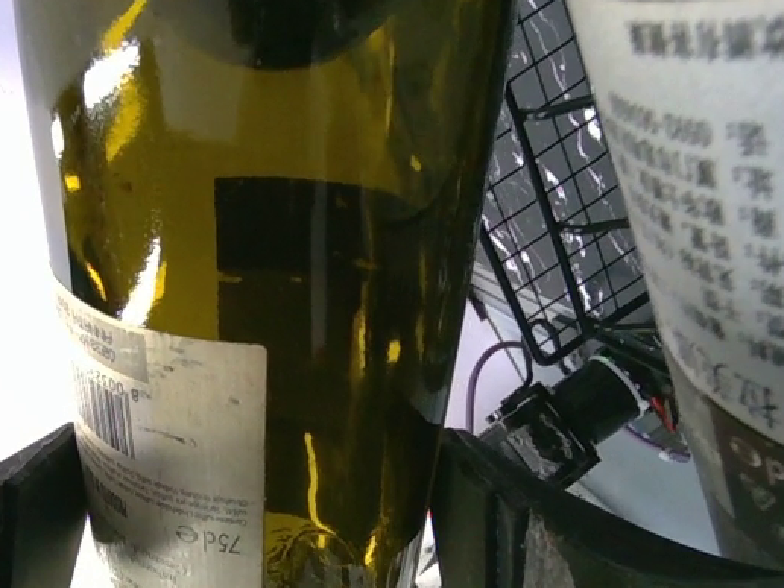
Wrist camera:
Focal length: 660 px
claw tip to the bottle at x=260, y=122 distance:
3.4 inches
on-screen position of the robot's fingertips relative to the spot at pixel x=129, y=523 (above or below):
above
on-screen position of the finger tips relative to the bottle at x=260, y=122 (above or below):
below
